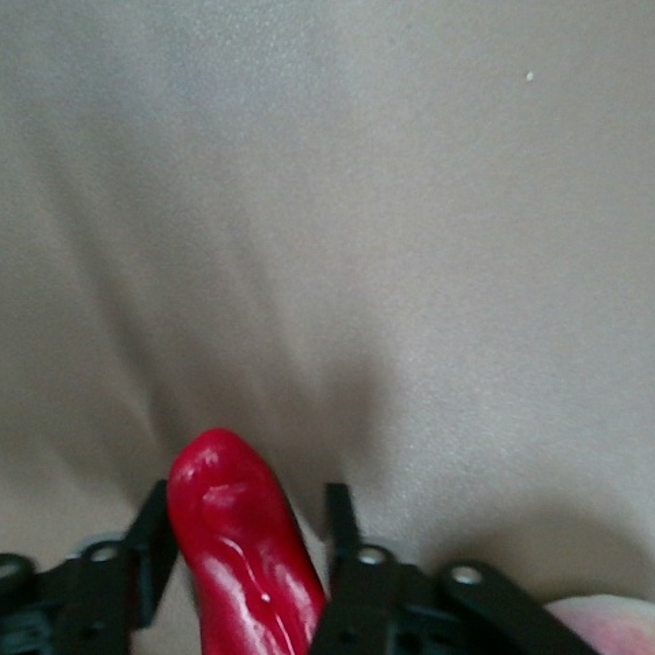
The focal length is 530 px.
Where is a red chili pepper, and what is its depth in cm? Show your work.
Pixel: (235, 526)
Opposite edges: (186, 559), (300, 532)
Size in the image = √((300 − 186)² + (559 − 532)²) = 117 px
Real size ≈ 3.0 cm
Depth = focal length × real size ÷ size in the image = 530 × 3.0 ÷ 117 = 13.6 cm
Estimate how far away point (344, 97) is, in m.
0.13
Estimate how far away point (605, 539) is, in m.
0.16
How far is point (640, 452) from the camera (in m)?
0.15
